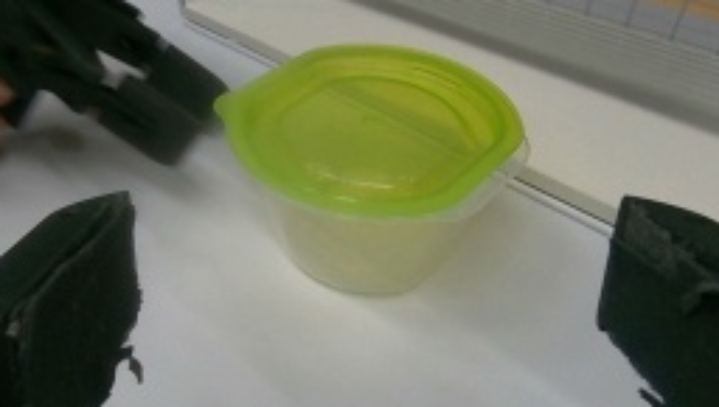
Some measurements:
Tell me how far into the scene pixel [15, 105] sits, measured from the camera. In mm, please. Approximately 269 millimetres.
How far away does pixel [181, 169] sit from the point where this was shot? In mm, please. About 301 millimetres.
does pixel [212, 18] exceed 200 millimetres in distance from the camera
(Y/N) Y
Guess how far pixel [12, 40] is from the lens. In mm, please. Around 219 millimetres.
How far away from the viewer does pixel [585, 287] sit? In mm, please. Somewhere near 250 millimetres.
